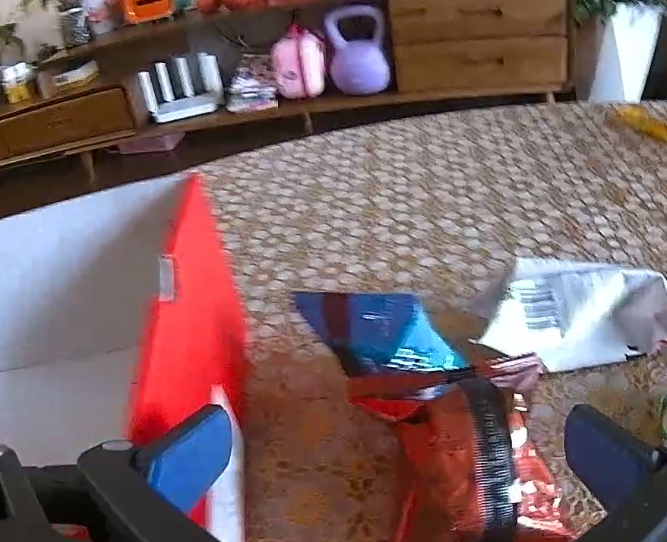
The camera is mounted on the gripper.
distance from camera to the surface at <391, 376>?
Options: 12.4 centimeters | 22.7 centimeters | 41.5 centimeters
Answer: 22.7 centimeters
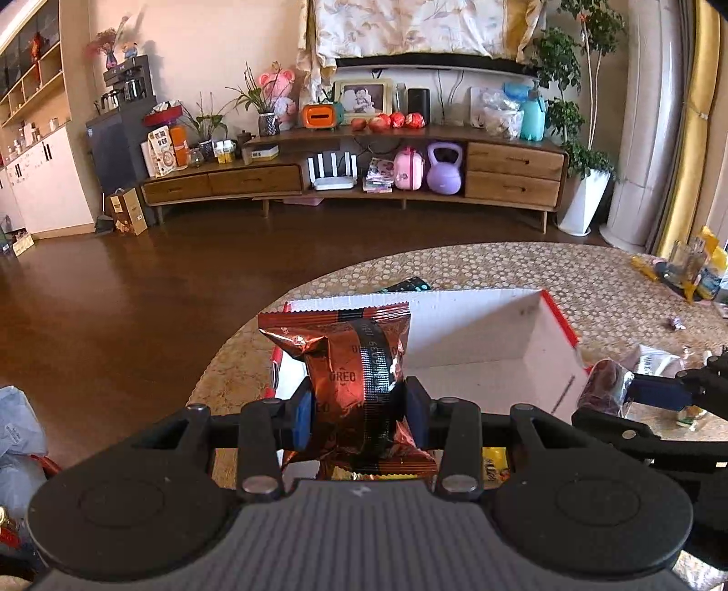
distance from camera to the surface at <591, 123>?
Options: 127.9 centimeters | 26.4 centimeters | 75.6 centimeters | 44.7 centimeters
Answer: 127.9 centimeters
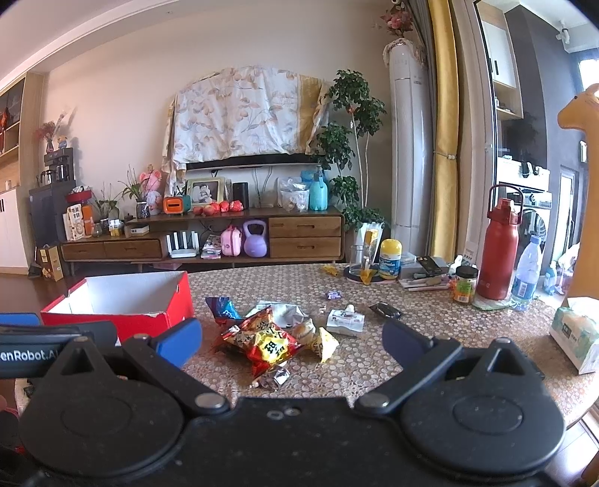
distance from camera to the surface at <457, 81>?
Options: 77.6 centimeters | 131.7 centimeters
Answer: 131.7 centimeters
